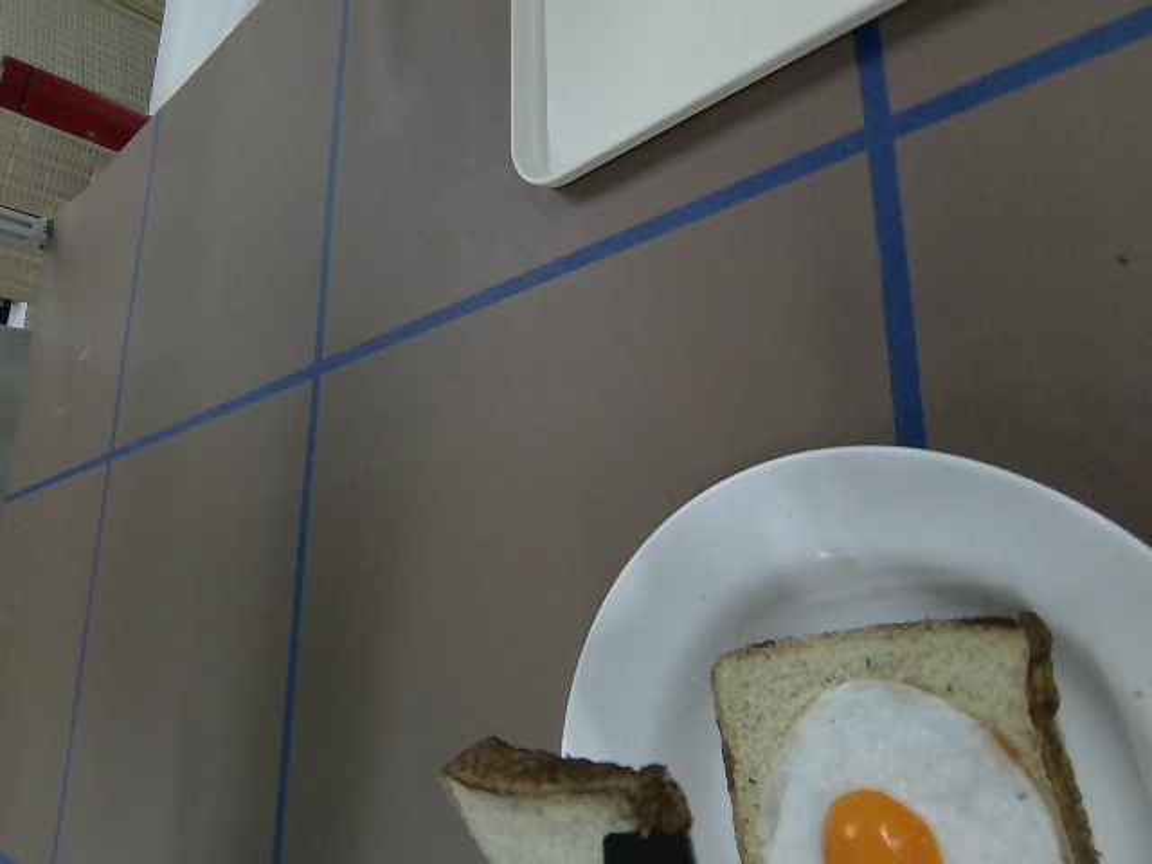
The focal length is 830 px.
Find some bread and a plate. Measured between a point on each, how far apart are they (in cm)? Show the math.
Bread: at (533, 805), depth ≈ 15.4 cm
Plate: at (818, 540), depth ≈ 27.0 cm
Offset across the image ≈ 9.2 cm
Depth offset = 27.0 − 15.4 = 11.6 cm
Straight-line distance = √(offset across the image² + depth offset²) = √(9.2² + 11.6²) = 14.8 cm
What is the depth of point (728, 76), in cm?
35.1
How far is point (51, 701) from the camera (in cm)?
84.1
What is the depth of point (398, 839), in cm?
42.7
